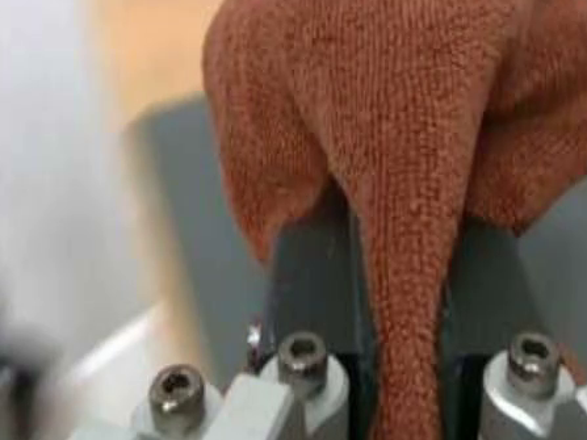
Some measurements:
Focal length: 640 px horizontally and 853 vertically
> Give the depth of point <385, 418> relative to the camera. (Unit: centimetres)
9.6
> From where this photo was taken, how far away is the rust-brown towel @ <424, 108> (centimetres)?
11.5
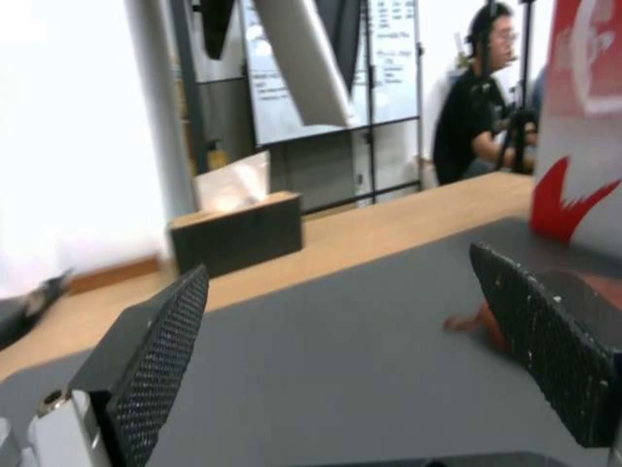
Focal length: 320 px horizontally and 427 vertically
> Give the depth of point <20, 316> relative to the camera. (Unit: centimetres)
41.7
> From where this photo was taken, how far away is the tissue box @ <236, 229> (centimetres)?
51.9
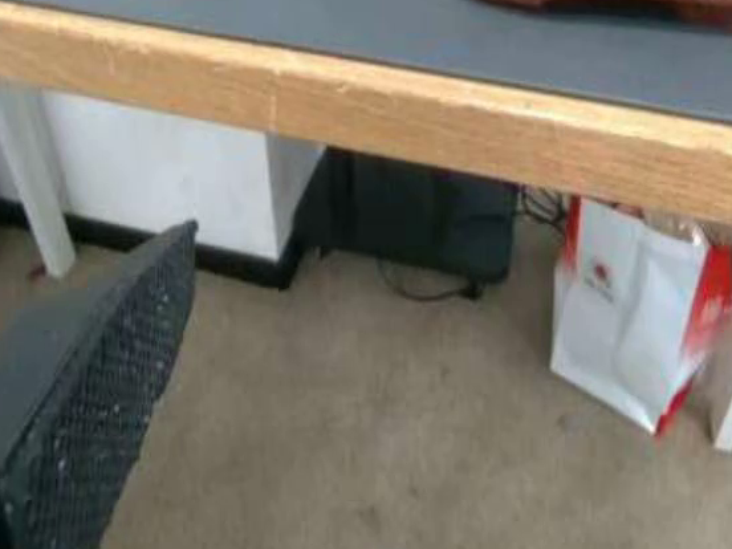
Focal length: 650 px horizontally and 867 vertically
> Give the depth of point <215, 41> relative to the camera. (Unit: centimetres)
25.0
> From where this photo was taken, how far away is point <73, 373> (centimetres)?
8.4
